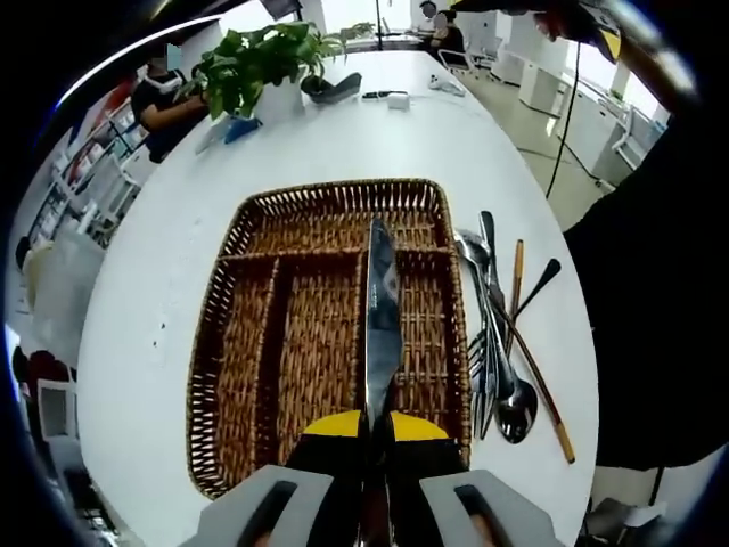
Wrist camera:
<question>Give me the depth of point (441, 300).</question>
<answer>roughly 234 mm</answer>
<question>what depth is point (355, 334) at</question>
<answer>roughly 188 mm</answer>
<question>Let me check the distance from point (355, 334) to point (186, 357).</question>
<answer>roughly 249 mm</answer>
<question>I need to know which is nearer the camera, point (186, 357) or point (182, 234).</question>
<answer>point (186, 357)</answer>
<question>Which would the camera see as farther away: point (524, 143) or point (333, 282)?</question>
<answer>point (524, 143)</answer>
<question>distance from camera to point (332, 357)?</question>
<answer>roughly 224 mm</answer>
